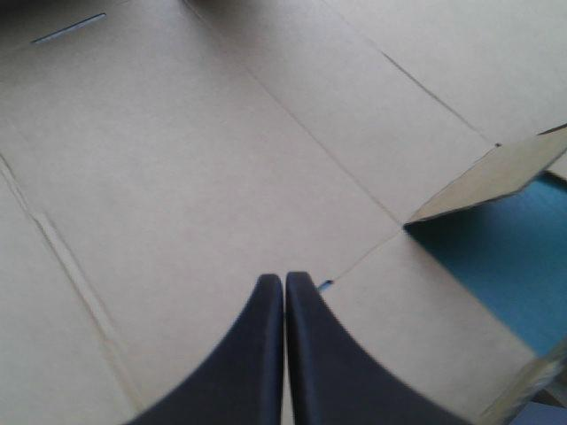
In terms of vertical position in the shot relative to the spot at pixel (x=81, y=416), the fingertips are further up.
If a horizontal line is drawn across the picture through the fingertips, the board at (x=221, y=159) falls above it.
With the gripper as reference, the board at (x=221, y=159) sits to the left.
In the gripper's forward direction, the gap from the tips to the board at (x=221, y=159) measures 17.4 cm.
